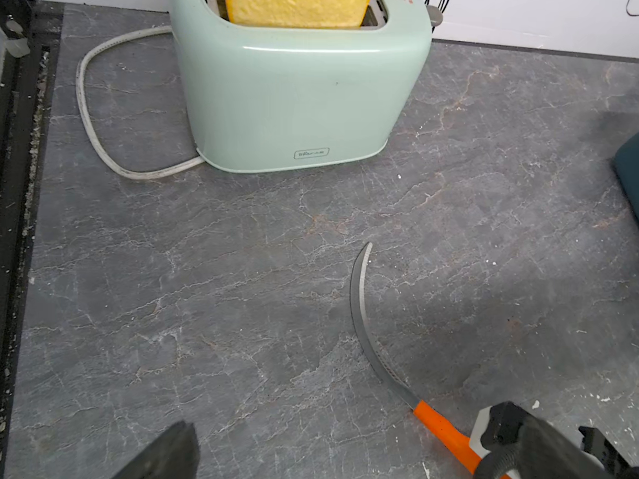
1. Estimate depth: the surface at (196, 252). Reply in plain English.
That's 36.4 centimetres.
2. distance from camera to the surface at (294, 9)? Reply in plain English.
I'd say 26.6 centimetres.
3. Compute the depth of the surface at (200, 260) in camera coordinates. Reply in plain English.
Around 36.1 centimetres.
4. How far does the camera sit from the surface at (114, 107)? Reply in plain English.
About 40.6 centimetres.
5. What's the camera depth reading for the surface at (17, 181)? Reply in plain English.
It's about 38.2 centimetres away.
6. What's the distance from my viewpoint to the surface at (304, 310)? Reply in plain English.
About 35.9 centimetres.
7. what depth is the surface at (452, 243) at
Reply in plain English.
Approximately 41.9 centimetres.
